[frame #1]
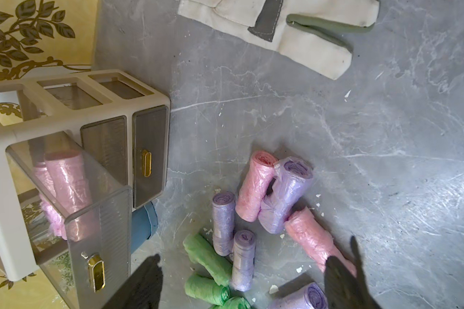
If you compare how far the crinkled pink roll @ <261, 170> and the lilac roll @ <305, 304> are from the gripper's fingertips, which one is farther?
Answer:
lilac roll
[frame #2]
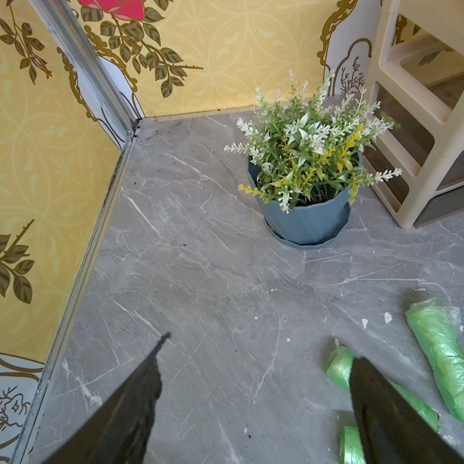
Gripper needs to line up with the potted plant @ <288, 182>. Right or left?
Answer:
right
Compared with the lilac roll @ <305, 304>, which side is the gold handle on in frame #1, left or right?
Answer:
left
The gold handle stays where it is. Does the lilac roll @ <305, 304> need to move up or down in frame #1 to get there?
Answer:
up
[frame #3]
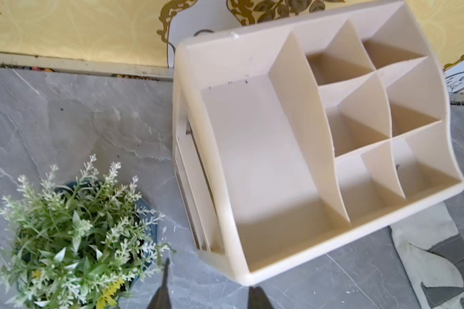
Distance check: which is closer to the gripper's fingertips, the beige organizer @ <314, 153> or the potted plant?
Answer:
beige organizer
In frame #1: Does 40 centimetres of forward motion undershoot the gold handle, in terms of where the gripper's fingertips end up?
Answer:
no
